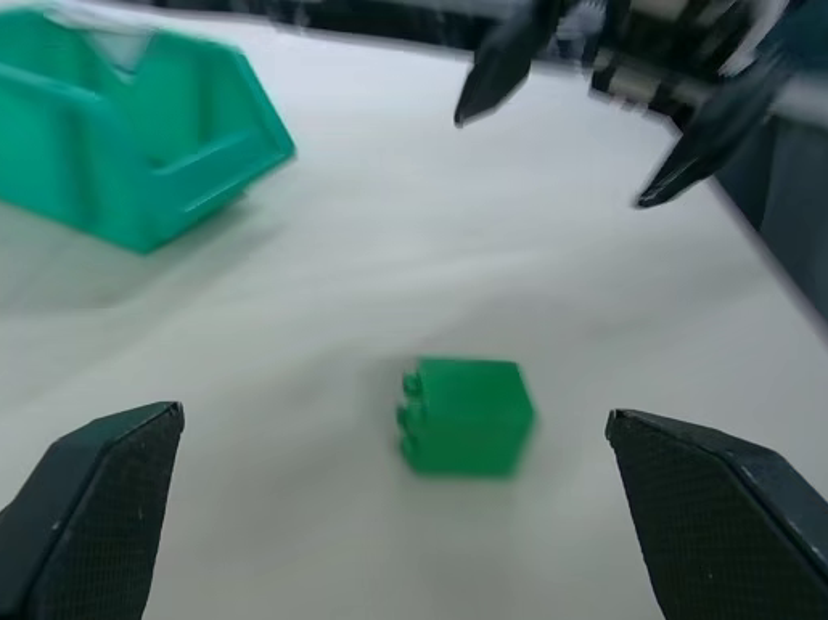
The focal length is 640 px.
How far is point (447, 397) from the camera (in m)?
0.21
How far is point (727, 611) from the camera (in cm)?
7.2
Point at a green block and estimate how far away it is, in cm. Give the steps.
Location: (465, 416)
Opposite edges: (397, 415), (534, 420)
Span in the image = √((534 − 397)² + (420 − 415)²) = 137 px
Physical span ≈ 4.7 cm
Distance from the camera = focal length × physical span / span in the image = 640 × 4.7 / 137 = 22.0 cm
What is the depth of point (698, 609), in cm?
7.7
